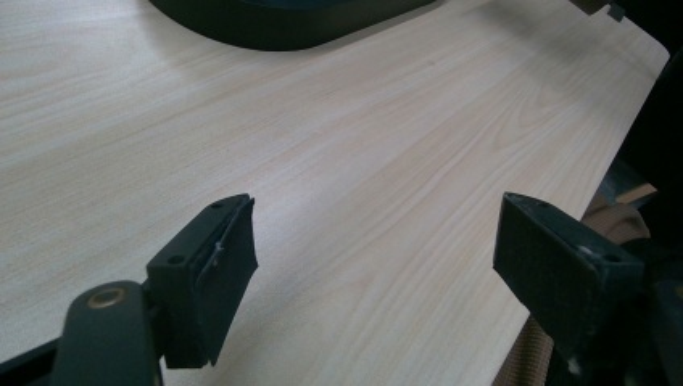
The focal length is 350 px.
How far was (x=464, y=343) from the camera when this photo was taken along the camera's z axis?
0.160 metres

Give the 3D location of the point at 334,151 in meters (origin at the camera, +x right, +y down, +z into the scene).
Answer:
(-0.004, -0.023, 0.192)

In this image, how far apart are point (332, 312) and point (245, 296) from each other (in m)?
0.037

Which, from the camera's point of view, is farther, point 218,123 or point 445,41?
point 445,41

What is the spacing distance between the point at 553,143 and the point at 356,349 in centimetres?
21.9

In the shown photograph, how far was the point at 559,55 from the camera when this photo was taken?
343 millimetres

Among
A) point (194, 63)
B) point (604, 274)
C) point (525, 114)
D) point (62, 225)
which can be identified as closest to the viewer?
point (604, 274)

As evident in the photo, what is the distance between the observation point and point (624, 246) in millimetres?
306

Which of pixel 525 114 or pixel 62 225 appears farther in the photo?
pixel 525 114

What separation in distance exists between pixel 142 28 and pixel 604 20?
519mm

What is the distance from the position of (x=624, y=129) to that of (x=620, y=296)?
32.4cm

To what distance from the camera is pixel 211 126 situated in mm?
175

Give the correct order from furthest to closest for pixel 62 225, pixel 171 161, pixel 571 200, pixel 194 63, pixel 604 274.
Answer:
pixel 571 200, pixel 194 63, pixel 171 161, pixel 62 225, pixel 604 274

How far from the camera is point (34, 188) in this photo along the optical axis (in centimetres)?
13.5

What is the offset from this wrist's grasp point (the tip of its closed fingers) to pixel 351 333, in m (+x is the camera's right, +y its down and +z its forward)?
(-0.005, 0.052, 0.033)

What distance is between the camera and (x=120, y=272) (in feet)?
0.428

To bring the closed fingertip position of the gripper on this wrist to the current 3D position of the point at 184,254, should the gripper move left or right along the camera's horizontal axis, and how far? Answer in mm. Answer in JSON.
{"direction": "left", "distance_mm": 41}

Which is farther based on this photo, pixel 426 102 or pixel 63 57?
pixel 426 102

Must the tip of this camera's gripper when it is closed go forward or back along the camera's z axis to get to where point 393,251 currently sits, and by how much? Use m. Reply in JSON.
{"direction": "forward", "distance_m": 0.059}

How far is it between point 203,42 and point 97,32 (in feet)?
0.170

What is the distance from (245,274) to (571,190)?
236mm

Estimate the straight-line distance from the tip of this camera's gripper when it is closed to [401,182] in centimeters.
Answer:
8.7

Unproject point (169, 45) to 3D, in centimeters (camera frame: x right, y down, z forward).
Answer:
(-9.5, -8.1, 19.2)

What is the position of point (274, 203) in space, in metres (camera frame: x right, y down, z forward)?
(-0.032, 0.005, 0.165)

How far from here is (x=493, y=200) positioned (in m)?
0.212

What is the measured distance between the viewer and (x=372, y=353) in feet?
0.477

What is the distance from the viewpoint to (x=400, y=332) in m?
0.153
